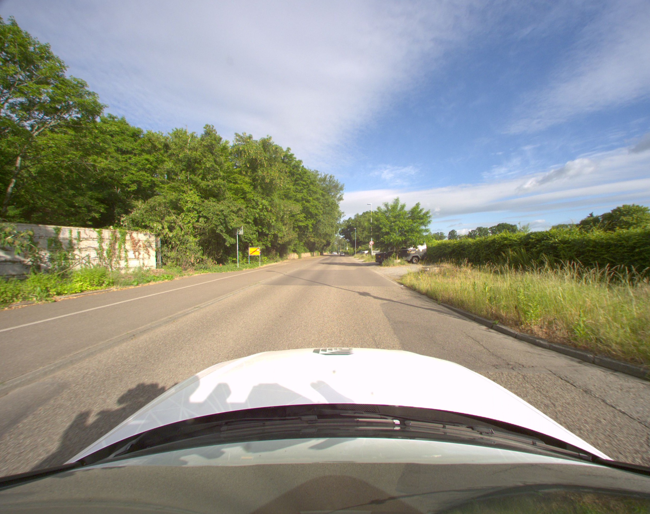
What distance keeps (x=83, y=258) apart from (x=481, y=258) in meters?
23.5

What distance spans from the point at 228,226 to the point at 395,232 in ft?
46.8

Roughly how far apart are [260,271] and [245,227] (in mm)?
4752

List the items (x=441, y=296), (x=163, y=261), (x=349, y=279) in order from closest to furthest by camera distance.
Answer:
(x=441, y=296) → (x=349, y=279) → (x=163, y=261)

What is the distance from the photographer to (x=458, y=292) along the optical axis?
6614mm

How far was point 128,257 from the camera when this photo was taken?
49.6 ft

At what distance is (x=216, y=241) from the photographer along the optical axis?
18.0 metres

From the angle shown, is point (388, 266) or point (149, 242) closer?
point (149, 242)

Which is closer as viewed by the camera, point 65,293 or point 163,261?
point 65,293

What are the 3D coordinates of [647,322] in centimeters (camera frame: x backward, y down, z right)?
(-403, 109, 528)

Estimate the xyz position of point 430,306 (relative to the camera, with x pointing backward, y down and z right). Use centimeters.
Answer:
(-668, 137, 278)

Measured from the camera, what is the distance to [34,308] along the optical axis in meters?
6.15

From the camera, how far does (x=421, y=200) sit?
2138cm

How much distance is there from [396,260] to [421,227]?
400 centimetres

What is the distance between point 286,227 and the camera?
26.1m

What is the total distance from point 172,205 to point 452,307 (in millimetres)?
20426

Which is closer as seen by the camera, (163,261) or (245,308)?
(245,308)

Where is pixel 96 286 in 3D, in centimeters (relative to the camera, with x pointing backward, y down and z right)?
(-853, 106, -818)

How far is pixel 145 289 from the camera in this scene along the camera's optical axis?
29.7ft

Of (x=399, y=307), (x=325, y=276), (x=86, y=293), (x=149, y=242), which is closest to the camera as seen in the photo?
(x=399, y=307)

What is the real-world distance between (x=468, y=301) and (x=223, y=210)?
47.2 ft

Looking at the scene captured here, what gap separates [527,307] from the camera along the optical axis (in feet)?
15.2

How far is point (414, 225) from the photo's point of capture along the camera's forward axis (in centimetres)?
2058
